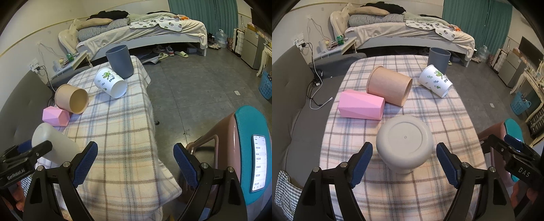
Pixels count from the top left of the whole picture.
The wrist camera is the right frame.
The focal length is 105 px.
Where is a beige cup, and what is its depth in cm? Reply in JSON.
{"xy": [405, 144], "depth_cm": 10.8}
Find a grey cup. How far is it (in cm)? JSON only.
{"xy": [438, 59], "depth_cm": 27.3}
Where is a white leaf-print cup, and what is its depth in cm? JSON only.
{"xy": [435, 80], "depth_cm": 25.7}
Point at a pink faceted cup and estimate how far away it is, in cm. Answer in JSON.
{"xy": [361, 106], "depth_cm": 20.0}
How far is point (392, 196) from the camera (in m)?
0.149
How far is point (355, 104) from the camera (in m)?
0.198
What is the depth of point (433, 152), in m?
0.201
